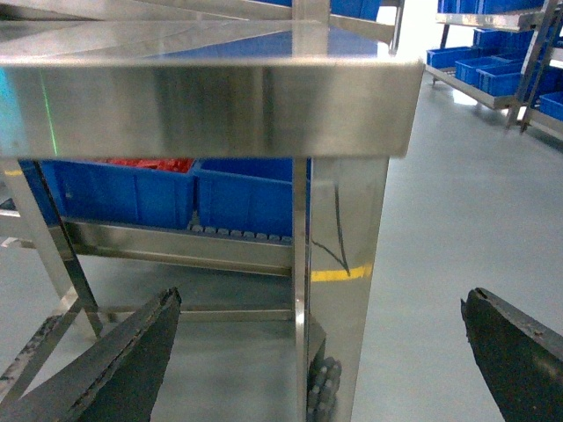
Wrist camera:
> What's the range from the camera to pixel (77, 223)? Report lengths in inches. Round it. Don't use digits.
Thirty-six inches
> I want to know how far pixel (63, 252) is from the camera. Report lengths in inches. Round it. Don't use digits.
Thirty-three inches
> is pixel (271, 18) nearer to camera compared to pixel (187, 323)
Yes
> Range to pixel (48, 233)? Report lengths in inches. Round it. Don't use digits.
Thirty-one inches
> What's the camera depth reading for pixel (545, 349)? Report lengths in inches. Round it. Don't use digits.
Three inches
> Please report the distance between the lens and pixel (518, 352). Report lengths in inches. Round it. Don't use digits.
Three inches
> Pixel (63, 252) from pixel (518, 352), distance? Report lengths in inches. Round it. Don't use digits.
Thirty-seven inches
